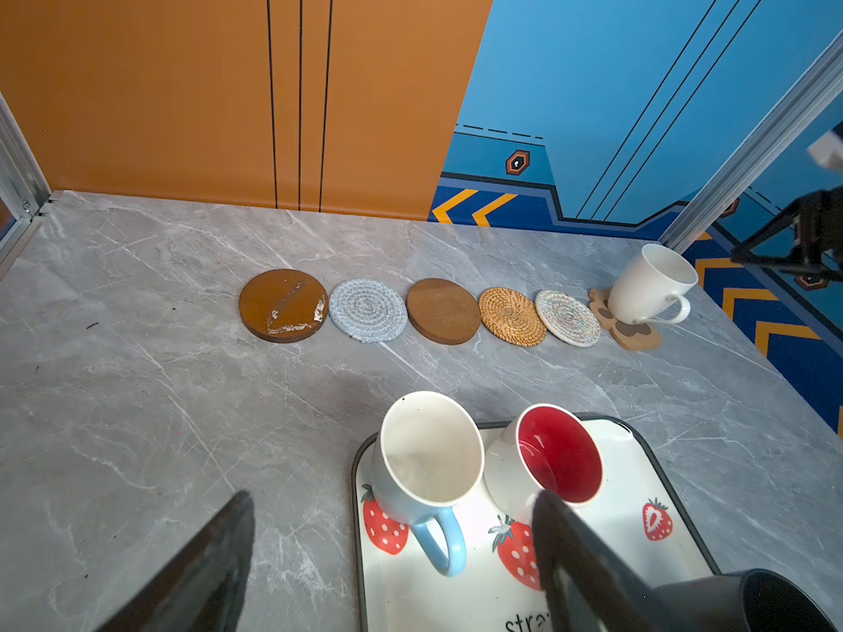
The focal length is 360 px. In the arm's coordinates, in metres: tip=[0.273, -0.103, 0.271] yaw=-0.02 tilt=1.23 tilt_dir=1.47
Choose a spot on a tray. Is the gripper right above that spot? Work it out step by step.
Tray: at (493, 598)
Where the gripper would land: (318, 618)
Error right in the picture ≈ 0.148 m
Error up in the picture ≈ 0.013 m
Picture right, in the arm's axes = (cos(yaw), sin(yaw)) = (cos(-0.02), sin(-0.02)) = (1.000, -0.020)
Picture up, in the arm's axes = (-sin(yaw), cos(yaw)) = (0.020, 1.000)
Move = error right * picture right + error up * picture up = 0.148 * (1.000, -0.020) + 0.013 * (0.020, 1.000) = (0.148, 0.010) m
New position = tip + move = (0.273, -0.103) + (0.148, 0.010) = (0.421, -0.093) m
Length of the move = sqrt(0.148^2 + 0.010^2) = 0.148 m
Lined up (within 0.02 m)? 0.148 >= 0.02, so no
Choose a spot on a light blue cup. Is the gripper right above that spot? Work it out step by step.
Light blue cup: at (427, 451)
Where the gripper would land: (318, 618)
Error right in the picture ≈ 0.085 m
Error up in the picture ≈ 0.115 m
Picture right, in the arm's axes = (cos(yaw), sin(yaw)) = (cos(-0.02), sin(-0.02)) = (1.000, -0.020)
Picture up, in the arm's axes = (-sin(yaw), cos(yaw)) = (0.020, 1.000)
Move = error right * picture right + error up * picture up = 0.085 * (1.000, -0.020) + 0.115 * (0.020, 1.000) = (0.087, 0.113) m
New position = tip + move = (0.273, -0.103) + (0.087, 0.113) = (0.360, 0.010) m
Length of the move = sqrt(0.087^2 + 0.113^2) = 0.143 m
Lined up (within 0.02 m)? 0.143 >= 0.02, so no
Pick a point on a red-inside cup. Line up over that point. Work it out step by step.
Red-inside cup: at (560, 453)
Where the gripper would land: (318, 618)
Error right in the picture ≈ 0.225 m
Error up in the picture ≈ 0.121 m
Picture right, in the arm's axes = (cos(yaw), sin(yaw)) = (cos(-0.02), sin(-0.02)) = (1.000, -0.020)
Picture up, in the arm's axes = (-sin(yaw), cos(yaw)) = (0.020, 1.000)
Move = error right * picture right + error up * picture up = 0.225 * (1.000, -0.020) + 0.121 * (0.020, 1.000) = (0.227, 0.116) m
New position = tip + move = (0.273, -0.103) + (0.227, 0.116) = (0.500, 0.013) m
Length of the move = sqrt(0.227^2 + 0.116^2) = 0.255 m
Lined up before the move (within 0.02 m)? 0.255 >= 0.02, so no
